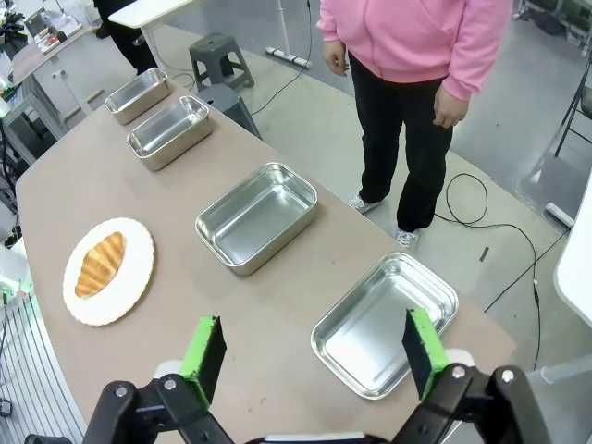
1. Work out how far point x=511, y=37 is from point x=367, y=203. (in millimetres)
2595mm
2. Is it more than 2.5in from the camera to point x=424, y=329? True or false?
true
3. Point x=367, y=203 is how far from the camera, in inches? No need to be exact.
61in
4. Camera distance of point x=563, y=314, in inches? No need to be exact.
46in
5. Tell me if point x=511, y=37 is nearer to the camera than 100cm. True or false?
false
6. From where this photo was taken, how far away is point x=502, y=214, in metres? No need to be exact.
1.48m
